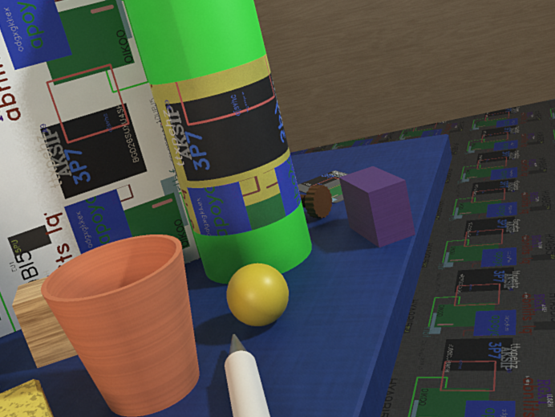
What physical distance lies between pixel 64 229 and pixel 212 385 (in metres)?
0.201

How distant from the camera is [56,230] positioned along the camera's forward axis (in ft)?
1.662

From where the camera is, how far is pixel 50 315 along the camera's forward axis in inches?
17.28

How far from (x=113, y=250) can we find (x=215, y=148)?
0.346ft

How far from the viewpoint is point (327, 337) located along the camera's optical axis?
0.397 meters

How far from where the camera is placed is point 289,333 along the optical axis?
41.1cm

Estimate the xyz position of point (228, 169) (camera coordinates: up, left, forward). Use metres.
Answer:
(0.028, 0.034, 0.464)

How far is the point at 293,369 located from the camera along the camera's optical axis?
373 mm

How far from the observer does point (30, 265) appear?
1.652ft

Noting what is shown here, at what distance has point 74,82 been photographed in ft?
1.606

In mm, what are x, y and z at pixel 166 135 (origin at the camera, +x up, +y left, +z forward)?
(53, 81, 482)

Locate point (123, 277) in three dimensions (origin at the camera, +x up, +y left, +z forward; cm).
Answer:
(-4.2, 9.4, 40.4)

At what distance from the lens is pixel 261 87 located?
465 millimetres

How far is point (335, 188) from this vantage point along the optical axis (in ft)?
2.125

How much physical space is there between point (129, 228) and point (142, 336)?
0.651ft

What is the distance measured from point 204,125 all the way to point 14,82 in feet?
0.472

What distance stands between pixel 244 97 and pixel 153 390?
204 mm
